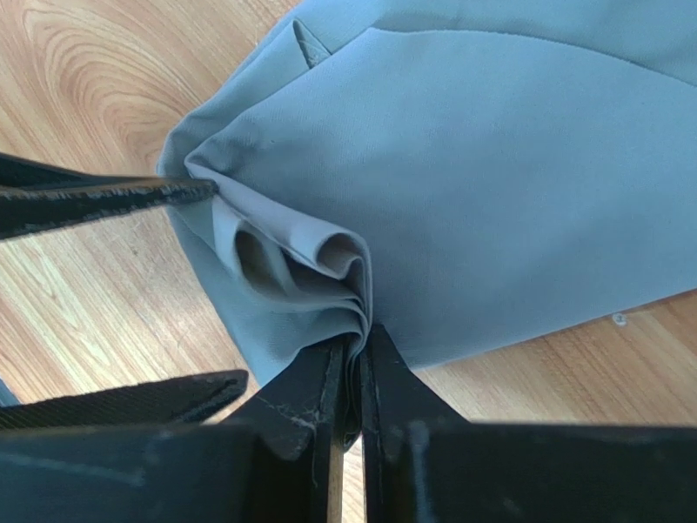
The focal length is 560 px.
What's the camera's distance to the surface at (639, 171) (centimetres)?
~11 centimetres
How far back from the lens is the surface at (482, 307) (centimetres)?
~13 centimetres
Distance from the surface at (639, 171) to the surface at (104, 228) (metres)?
~0.17 metres
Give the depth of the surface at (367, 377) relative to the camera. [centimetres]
~10 centimetres
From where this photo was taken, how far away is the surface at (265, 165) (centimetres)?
~15 centimetres
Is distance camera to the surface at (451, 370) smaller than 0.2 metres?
yes
